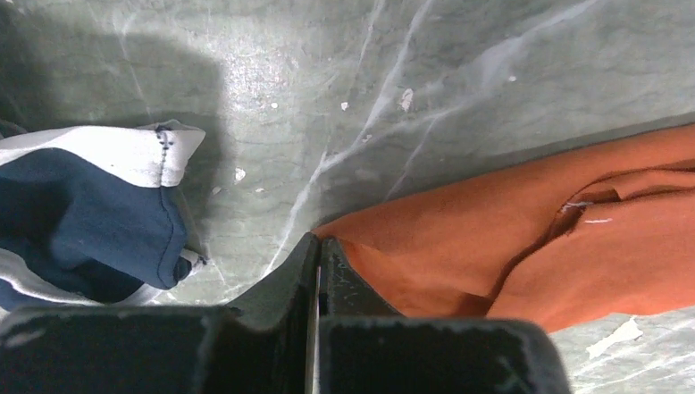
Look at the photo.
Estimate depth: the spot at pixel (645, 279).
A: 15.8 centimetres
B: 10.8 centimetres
A

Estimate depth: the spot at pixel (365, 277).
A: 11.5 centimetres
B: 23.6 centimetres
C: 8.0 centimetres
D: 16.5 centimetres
D

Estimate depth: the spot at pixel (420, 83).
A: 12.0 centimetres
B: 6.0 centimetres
A

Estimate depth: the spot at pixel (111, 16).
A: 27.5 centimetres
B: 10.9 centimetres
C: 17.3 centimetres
B

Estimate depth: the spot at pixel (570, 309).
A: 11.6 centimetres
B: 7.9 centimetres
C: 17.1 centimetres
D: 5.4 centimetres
C

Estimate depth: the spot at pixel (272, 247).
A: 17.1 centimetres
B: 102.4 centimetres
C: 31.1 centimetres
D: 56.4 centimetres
A

